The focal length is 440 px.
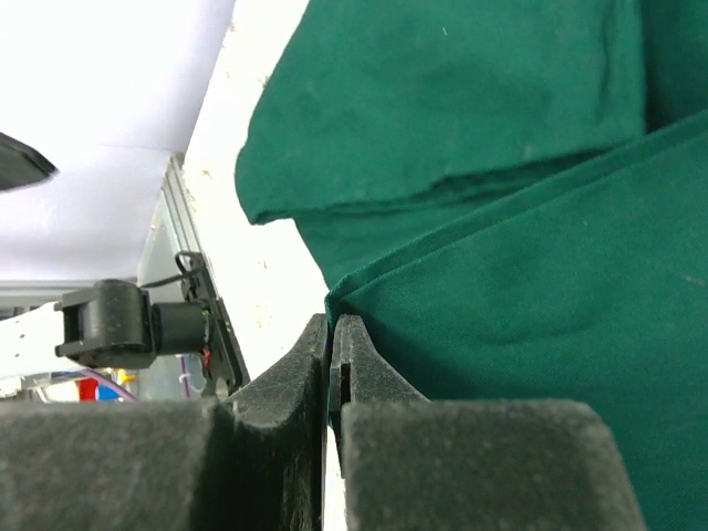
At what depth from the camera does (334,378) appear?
0.292 ft

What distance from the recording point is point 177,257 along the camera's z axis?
22.29 inches

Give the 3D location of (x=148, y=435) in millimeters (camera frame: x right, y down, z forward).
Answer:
(-16, 13, 32)

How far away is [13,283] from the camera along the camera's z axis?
699 millimetres

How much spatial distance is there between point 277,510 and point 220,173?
51.8 centimetres

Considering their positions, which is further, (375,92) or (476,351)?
(375,92)

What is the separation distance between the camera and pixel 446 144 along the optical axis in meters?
0.200

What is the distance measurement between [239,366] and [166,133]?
0.373 m

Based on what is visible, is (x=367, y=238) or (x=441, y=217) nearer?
(x=441, y=217)

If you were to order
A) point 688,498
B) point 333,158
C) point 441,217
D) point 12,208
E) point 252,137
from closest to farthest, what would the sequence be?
1. point 688,498
2. point 441,217
3. point 333,158
4. point 252,137
5. point 12,208

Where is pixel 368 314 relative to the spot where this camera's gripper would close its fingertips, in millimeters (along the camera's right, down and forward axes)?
(11, -2, -1)

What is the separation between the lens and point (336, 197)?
25.4 centimetres

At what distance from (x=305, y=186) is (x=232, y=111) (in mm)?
287

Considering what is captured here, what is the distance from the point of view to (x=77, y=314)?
0.433m

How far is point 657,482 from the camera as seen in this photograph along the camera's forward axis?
5.60 inches

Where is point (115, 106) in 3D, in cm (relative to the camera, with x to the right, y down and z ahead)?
(-31.9, -21.3, 57.1)

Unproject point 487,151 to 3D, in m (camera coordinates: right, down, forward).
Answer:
(0.054, -0.048, 0.180)

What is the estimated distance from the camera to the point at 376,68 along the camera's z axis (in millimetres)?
234

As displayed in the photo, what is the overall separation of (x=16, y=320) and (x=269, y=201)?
322 millimetres

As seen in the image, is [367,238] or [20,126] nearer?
[367,238]

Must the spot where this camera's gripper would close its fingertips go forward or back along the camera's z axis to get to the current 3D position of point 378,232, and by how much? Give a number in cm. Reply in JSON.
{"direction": "forward", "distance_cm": 9.4}

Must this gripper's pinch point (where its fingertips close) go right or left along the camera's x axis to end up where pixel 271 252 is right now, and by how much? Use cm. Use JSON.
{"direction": "left", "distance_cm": 7.5}

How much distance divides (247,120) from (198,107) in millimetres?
199

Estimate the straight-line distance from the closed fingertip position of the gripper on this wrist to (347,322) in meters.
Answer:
0.019

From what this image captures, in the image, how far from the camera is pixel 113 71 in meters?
0.537

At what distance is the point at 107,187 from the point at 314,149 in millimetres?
521

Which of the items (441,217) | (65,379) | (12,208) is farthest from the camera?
(65,379)
